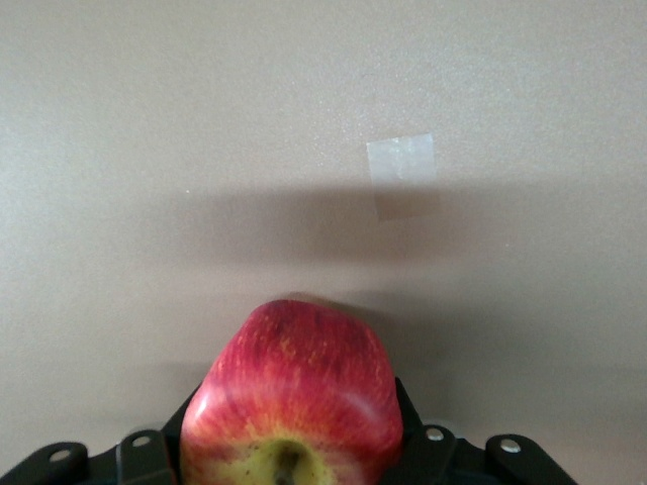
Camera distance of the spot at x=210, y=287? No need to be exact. Around 16 centimetres.
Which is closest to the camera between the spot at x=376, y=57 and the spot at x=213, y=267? The spot at x=376, y=57.
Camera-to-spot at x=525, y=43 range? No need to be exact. Around 13 centimetres.
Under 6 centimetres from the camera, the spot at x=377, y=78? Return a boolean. False
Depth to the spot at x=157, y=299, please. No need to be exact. Around 17 centimetres.
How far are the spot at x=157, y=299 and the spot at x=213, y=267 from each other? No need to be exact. Around 3 centimetres.
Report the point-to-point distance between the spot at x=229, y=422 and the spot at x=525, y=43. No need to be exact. Around 15 centimetres.
